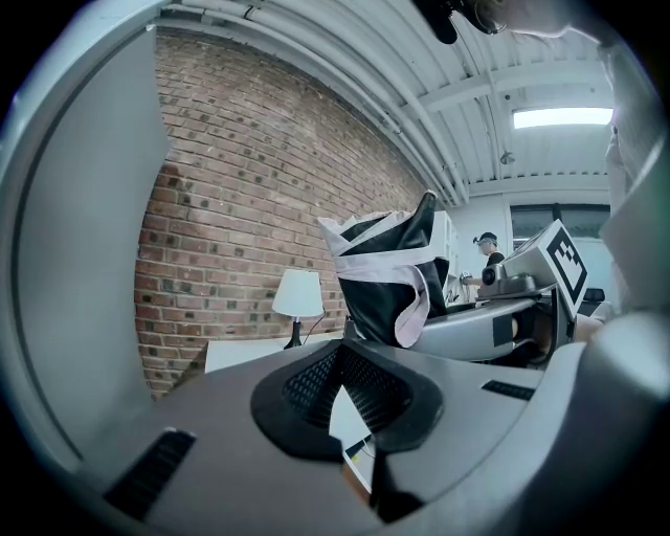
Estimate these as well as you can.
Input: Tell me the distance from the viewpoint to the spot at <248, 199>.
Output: About 63.9 cm.
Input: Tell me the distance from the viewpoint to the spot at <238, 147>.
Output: About 57.3 cm.
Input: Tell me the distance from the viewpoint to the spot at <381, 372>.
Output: About 6.9 cm.
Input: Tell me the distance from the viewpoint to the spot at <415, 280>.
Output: About 8.8 cm.
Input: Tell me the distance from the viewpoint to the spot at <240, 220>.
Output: About 62.5 cm.
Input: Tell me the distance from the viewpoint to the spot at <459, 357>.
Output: About 8.1 cm.
